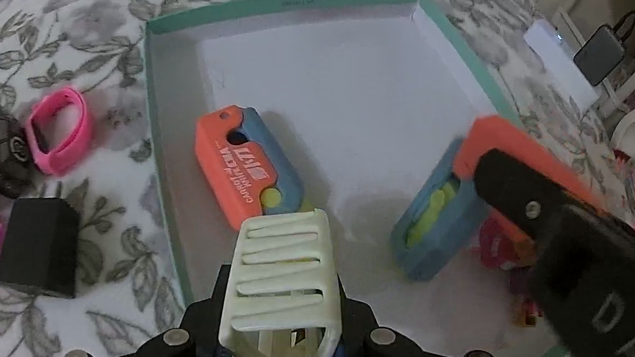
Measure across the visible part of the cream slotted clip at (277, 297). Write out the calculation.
Real size ≈ 3.0 cm
Edge pixels: (225, 299), (339, 295)
Size in pixels = √((339 − 225)² + (299 − 295)²) = 114 px
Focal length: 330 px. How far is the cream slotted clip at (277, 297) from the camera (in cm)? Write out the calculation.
Depth = focal length × real size ÷ size in pixels = 330 × 3.0 ÷ 114 = 8.7 cm
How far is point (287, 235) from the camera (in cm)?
10.3
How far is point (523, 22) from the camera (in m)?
0.291
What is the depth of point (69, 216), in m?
0.158
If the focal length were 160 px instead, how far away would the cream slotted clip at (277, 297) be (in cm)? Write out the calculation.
Depth = focal length × real size ÷ size in pixels = 160 × 3.0 ÷ 114 = 4.2 cm
